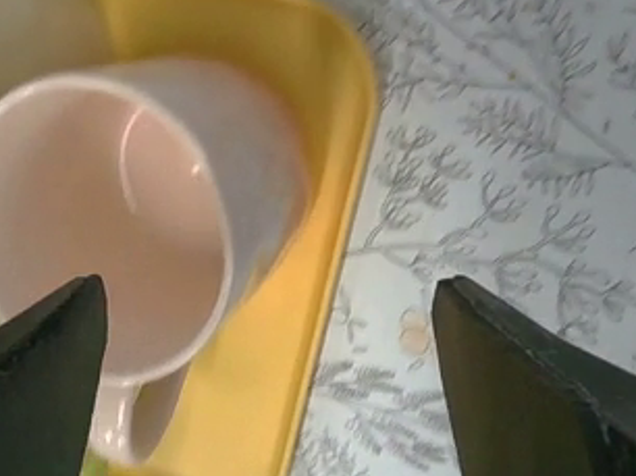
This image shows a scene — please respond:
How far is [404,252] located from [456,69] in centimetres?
6.7

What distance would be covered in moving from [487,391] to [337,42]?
181mm

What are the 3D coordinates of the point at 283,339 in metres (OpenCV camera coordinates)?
(-0.013, 0.038, 0.311)

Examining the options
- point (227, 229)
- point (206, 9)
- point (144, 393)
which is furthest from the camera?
point (206, 9)

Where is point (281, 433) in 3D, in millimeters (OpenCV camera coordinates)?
(-15, 76, 323)

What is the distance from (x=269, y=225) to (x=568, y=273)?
11.0 cm

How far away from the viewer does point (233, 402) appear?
0.33 m

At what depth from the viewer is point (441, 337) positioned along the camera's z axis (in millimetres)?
146

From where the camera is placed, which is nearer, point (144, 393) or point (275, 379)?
point (144, 393)

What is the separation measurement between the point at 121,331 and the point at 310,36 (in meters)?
0.12

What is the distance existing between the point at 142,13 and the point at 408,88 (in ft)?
0.33

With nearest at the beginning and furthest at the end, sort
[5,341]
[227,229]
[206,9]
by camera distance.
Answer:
[5,341] → [227,229] → [206,9]

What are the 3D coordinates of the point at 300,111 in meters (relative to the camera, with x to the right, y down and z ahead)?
(-0.006, -0.044, 0.282)

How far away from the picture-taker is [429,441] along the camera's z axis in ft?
1.02

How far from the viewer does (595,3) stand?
0.832ft

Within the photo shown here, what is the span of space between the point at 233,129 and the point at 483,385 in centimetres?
12.7

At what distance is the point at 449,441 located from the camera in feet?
1.02

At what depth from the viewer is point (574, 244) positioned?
10.91 inches

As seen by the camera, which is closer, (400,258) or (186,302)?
(186,302)

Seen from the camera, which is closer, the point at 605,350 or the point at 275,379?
the point at 605,350

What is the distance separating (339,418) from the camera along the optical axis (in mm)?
320

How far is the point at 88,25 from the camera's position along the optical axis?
282 mm

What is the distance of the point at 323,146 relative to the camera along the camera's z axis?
28.4 cm
